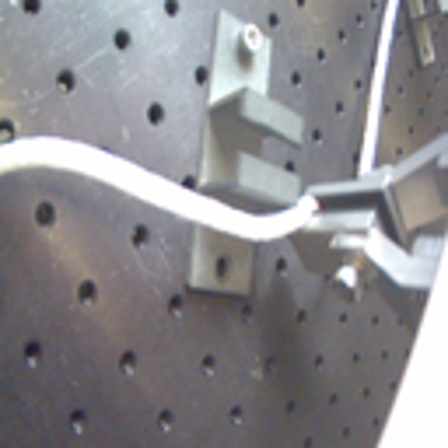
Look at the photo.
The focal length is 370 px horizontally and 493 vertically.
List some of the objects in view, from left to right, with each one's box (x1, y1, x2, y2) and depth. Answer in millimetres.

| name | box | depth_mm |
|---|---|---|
| metal screw | [242, 24, 262, 56] | 149 |
| white cable | [357, 0, 399, 175] | 192 |

